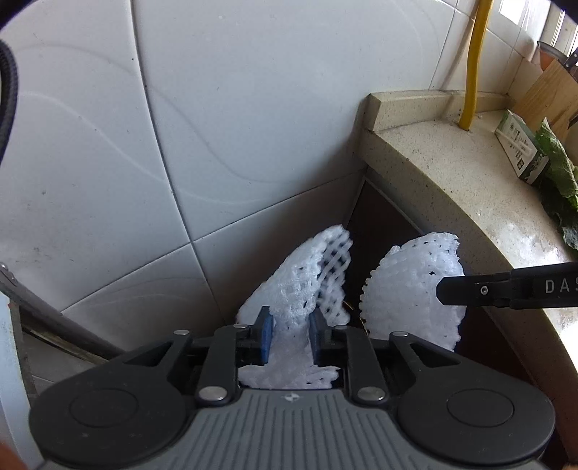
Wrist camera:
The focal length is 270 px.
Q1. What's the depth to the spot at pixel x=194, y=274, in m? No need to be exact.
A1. 0.30 m.

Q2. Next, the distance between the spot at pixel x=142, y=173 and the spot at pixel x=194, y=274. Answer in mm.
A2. 161 mm.

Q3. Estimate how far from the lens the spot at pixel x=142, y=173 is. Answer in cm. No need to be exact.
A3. 17 cm.

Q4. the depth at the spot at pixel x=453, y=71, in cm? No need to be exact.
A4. 27 cm.

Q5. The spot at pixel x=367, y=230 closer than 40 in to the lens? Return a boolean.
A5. True

